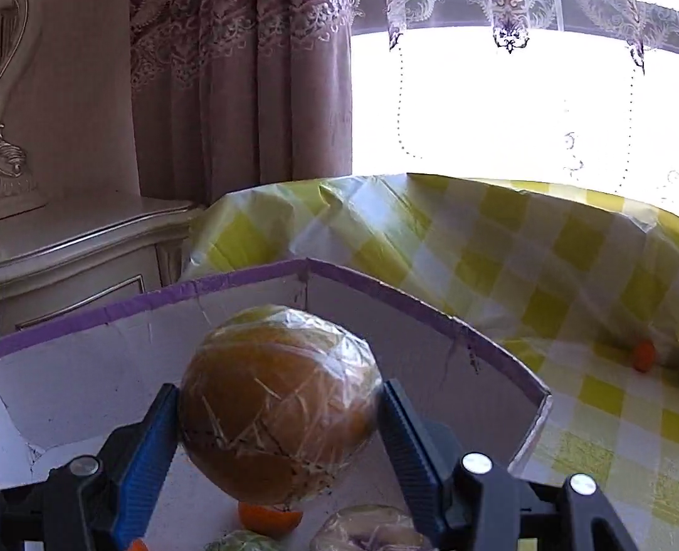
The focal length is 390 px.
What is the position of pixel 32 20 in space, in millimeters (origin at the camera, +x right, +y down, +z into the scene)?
(-667, -613, 528)

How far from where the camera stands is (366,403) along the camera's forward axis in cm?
10.4

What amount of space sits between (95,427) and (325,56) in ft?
1.672

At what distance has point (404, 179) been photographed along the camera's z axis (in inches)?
21.80

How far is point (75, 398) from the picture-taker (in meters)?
0.253

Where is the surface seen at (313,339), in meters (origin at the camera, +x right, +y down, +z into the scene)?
(-0.007, 0.018, 0.107)

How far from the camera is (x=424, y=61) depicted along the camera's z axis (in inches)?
22.32

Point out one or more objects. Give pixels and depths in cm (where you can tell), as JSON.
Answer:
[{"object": "wrapped pale fruit", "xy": [365, 546], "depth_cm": 17.8}, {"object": "yellow checked tablecloth", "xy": [629, 446]}, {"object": "box", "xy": [409, 302], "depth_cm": 28.0}, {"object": "plastic-wrapped orange fruit", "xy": [278, 402], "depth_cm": 9.2}]

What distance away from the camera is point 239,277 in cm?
32.0

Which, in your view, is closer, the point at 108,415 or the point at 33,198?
the point at 108,415

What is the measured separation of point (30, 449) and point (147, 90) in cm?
82.0

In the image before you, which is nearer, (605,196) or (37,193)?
(605,196)

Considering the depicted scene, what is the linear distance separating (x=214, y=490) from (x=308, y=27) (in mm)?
530

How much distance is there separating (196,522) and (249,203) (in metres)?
0.276

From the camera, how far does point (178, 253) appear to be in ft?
1.924

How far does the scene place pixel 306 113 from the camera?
1.619ft

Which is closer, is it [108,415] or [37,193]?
[108,415]

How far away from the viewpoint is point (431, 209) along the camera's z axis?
536 millimetres
